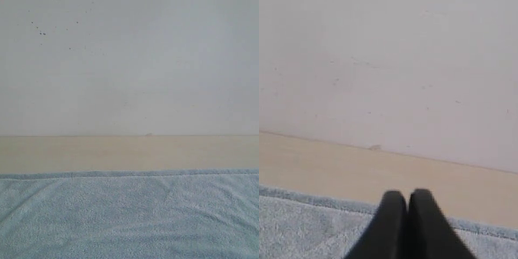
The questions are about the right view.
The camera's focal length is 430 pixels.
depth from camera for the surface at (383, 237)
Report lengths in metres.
About 0.091 metres
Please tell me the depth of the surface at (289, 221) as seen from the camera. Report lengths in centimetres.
About 53.6 centimetres
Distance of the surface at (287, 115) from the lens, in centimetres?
About 76.6 centimetres
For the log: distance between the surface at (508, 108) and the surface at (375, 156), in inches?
About 9.0 inches
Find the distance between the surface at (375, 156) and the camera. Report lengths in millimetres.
About 720 millimetres
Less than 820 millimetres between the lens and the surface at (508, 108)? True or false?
True
